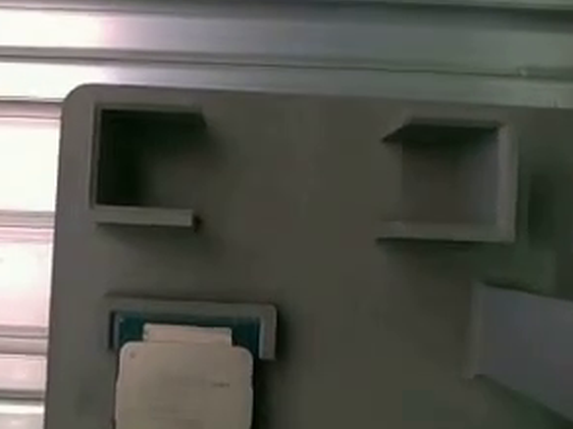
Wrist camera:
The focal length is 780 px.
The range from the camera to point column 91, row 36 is 26.7 centimeters.
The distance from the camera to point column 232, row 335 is 25.0 centimeters.
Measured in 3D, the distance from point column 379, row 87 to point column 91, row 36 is 10.2 centimeters.
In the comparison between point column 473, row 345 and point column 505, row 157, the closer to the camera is point column 505, row 157.
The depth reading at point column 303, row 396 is 26.4 centimeters.
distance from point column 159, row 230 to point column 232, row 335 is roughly 4.3 centimeters
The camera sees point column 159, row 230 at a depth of 26.0 centimeters.
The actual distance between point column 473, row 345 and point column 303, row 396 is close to 6.0 centimeters.
